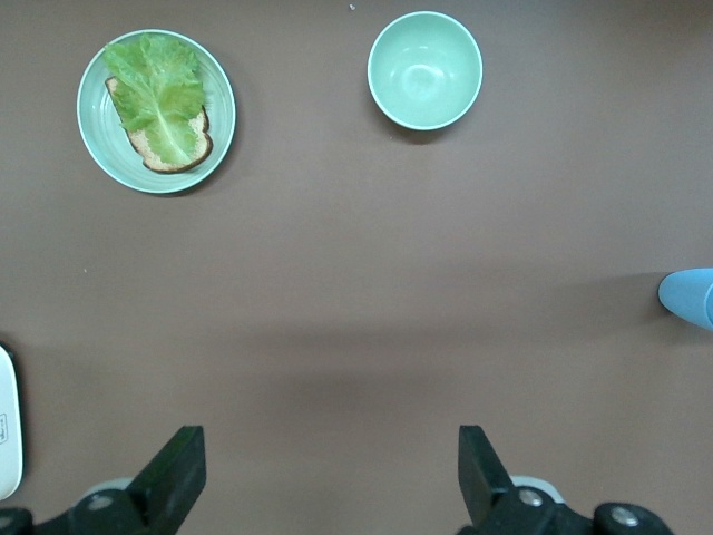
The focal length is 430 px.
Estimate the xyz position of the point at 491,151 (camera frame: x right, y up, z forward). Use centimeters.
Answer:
(17.2, 15.8, 56.2)

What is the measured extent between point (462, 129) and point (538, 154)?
0.343 feet

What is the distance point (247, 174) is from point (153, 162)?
0.382 feet

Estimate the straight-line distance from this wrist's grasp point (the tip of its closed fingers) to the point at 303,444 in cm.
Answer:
47.9

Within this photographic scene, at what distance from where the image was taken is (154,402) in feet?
1.968

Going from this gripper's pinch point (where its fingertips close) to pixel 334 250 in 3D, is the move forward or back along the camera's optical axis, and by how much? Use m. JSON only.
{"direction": "forward", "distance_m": 0.412}

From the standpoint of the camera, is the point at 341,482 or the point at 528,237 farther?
the point at 341,482

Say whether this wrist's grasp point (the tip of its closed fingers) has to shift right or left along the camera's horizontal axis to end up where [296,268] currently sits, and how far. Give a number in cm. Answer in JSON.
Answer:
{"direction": "left", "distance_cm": 7.4}

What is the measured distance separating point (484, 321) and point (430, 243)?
12.9cm

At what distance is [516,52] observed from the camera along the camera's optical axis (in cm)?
54.9

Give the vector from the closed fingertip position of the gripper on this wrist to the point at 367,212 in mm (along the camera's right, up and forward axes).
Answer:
(20, 141, 407)

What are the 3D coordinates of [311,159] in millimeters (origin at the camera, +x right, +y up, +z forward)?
(-64, 147, 565)

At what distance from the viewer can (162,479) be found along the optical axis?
0.388 ft

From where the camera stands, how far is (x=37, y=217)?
0.575 metres

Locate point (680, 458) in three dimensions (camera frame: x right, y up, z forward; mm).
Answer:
(450, -262, 602)

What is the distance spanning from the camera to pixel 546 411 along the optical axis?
0.596 meters

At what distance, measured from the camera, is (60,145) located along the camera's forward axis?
565 mm

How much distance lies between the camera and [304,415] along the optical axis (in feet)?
1.967

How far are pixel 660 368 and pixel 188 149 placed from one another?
688 millimetres

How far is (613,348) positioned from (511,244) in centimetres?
20.2

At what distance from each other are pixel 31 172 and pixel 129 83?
190mm

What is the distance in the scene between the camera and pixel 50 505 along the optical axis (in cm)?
61.7

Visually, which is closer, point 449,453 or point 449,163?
point 449,163

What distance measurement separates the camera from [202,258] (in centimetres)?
57.9
